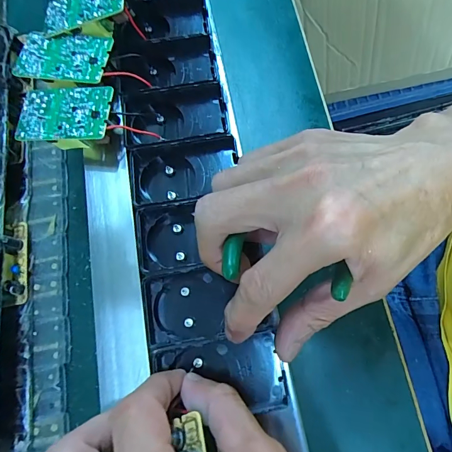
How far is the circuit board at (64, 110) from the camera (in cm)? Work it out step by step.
Endpoints: (19, 115), (109, 113)
Actual span: about 5.8 cm
Span in the image = sqrt((109 - 19)^2 + (115 - 113)^2) = 90 px
Focal length: about 360 px
Distance from the camera = focal length * actual span / span in the image = 360 * 5.8 / 90 = 23.2 cm
